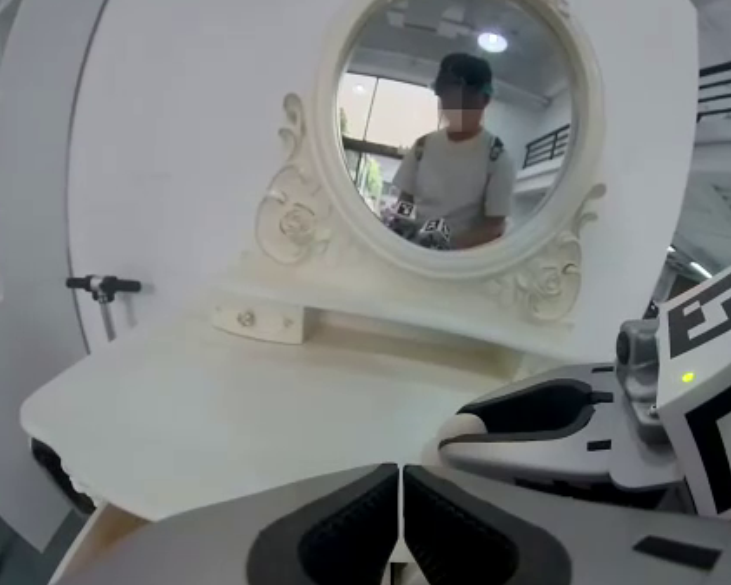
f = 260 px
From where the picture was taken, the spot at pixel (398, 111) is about 45.4 centimeters away.
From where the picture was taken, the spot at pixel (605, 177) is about 39.4 centimeters away.
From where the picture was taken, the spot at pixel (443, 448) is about 13.5 centimeters away.
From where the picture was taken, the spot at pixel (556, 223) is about 42.8 centimeters away.
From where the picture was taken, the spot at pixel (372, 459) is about 23.9 centimeters away.
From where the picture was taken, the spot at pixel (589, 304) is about 46.8 centimeters away.
